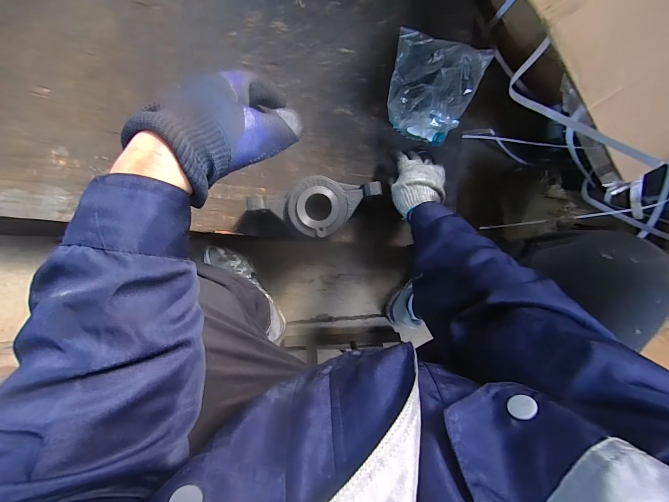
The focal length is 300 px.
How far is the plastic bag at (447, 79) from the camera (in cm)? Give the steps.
Edges: (448, 40), (421, 140)
Actual size ≈ 19.6 cm
Size in the image = √((448 − 421)² + (140 − 40)²) = 104 px
Depth = focal length × actual size ÷ size in the image = 300 × 19.6 ÷ 104 = 56.5 cm
